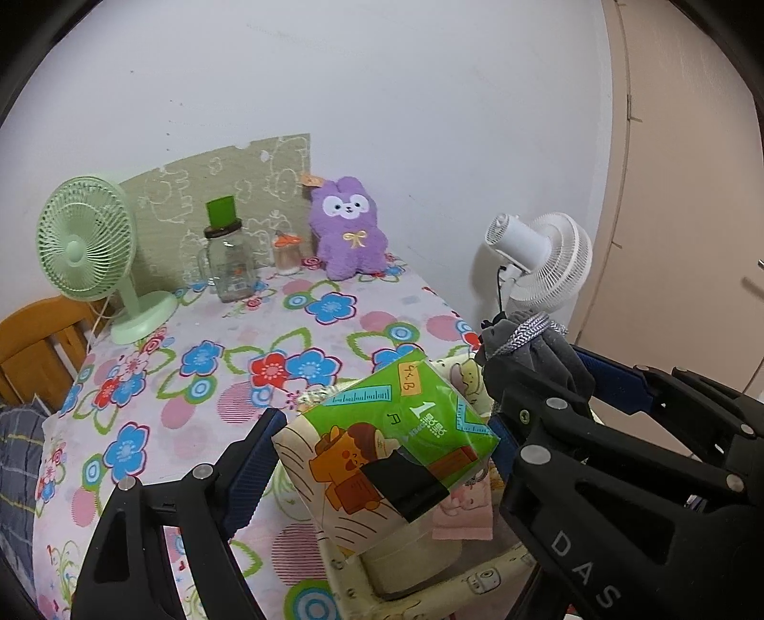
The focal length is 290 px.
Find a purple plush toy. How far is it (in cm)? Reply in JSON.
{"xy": [343, 214], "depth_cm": 51.7}
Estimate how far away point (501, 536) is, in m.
0.18
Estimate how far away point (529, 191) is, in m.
0.75
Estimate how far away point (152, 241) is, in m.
0.47
